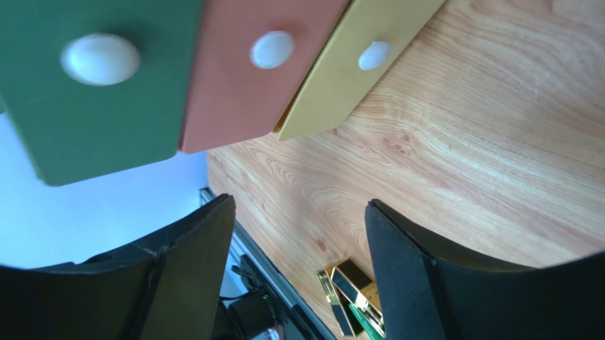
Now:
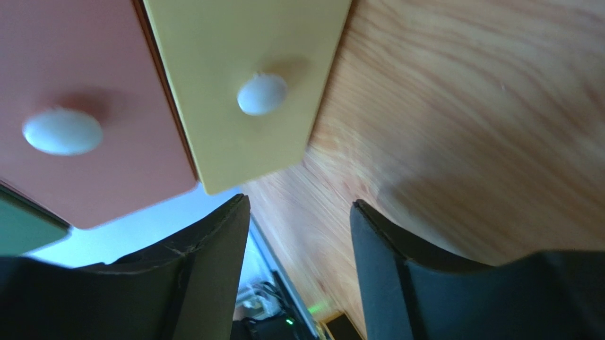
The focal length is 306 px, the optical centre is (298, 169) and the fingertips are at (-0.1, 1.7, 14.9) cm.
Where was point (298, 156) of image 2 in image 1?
[330, 127]
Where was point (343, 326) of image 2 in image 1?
[347, 269]
